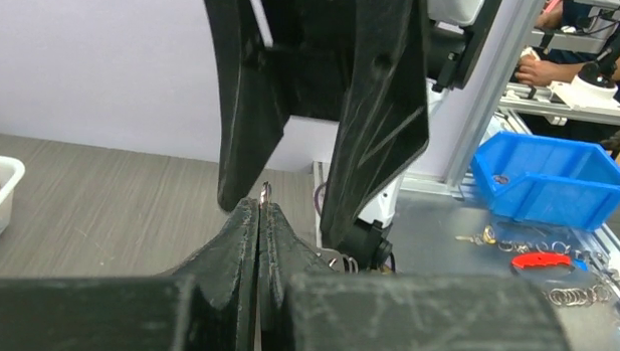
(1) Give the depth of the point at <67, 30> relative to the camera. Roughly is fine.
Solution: about 75 cm
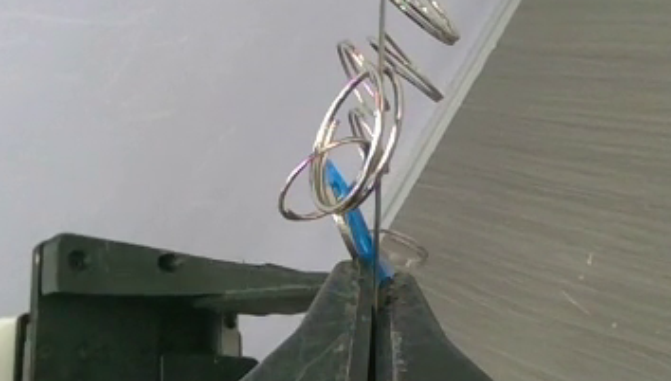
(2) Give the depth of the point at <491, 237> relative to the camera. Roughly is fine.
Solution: about 75 cm
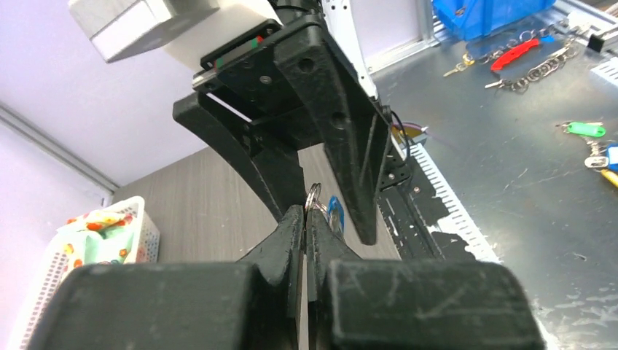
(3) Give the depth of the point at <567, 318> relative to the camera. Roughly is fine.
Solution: about 39 cm
